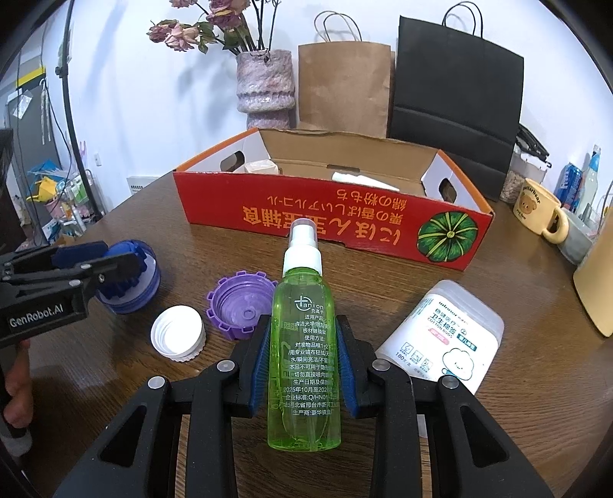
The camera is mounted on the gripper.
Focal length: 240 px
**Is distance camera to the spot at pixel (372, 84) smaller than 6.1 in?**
no

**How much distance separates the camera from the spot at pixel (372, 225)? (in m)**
0.199 m

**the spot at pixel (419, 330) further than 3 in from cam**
yes

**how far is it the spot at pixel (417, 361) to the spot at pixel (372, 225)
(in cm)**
12.9 cm

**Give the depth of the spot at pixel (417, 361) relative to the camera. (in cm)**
9.9 cm

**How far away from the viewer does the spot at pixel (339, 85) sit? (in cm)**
38.1 cm

